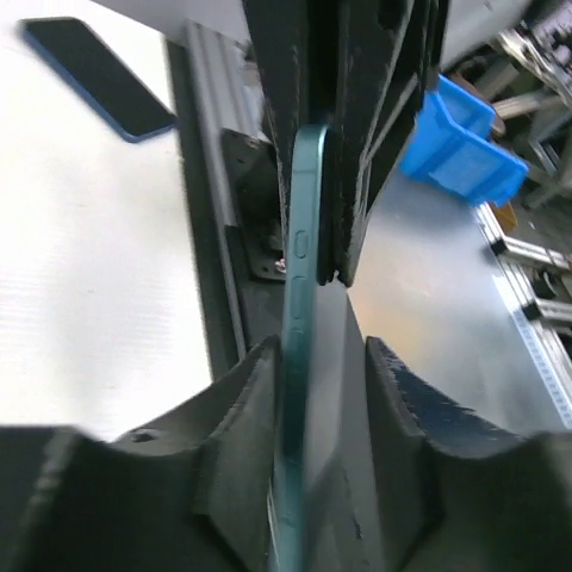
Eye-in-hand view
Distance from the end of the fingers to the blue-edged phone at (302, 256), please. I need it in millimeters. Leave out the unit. 33
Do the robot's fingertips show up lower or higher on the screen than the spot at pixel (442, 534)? higher
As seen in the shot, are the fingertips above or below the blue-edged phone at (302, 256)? below
